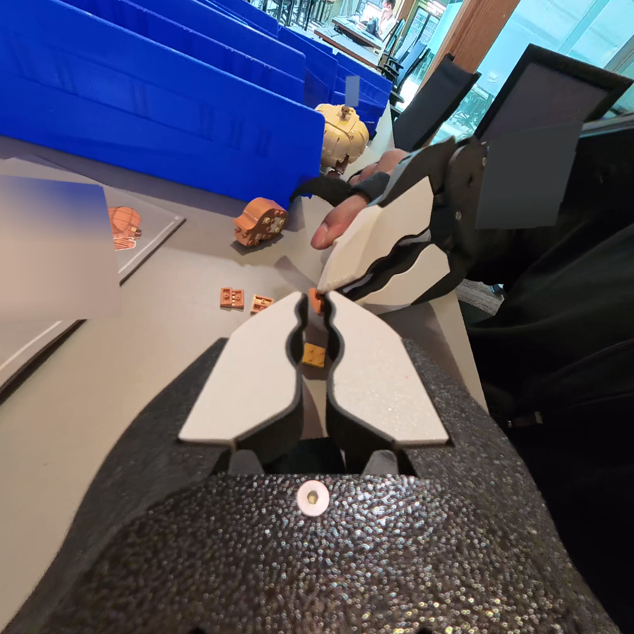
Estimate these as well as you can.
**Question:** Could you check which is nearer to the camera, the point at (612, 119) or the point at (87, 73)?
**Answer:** point at (612, 119)

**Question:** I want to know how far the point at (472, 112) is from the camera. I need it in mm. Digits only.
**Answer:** 3557

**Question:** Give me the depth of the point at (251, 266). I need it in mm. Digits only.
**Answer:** 231

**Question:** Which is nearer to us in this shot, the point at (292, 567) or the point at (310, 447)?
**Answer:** point at (292, 567)

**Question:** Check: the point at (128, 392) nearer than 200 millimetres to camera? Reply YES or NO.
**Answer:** YES

